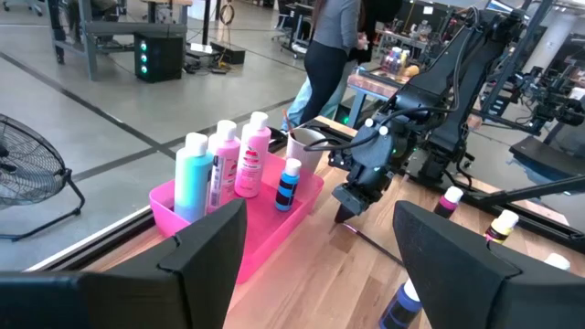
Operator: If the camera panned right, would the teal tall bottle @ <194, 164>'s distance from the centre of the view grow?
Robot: yes
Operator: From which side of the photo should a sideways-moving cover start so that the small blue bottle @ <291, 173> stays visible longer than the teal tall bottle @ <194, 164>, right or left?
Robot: left
